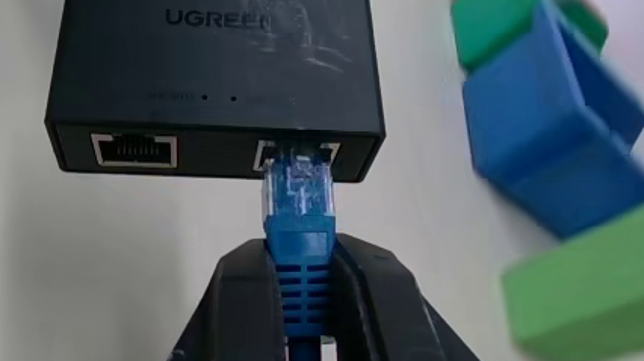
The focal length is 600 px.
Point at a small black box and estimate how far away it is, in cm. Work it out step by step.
Pixel: (213, 47)
Edge pixels: (57, 47), (375, 58)
Apparent span = sqrt((375 - 57)^2 + (58 - 47)^2) = 318 px
Actual span: about 5.8 cm
Depth = focal length * actual span / apparent span = 600 * 5.8 / 318 = 10.9 cm
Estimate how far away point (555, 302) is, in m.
0.327
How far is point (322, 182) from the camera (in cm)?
10.3
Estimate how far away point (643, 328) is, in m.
0.315
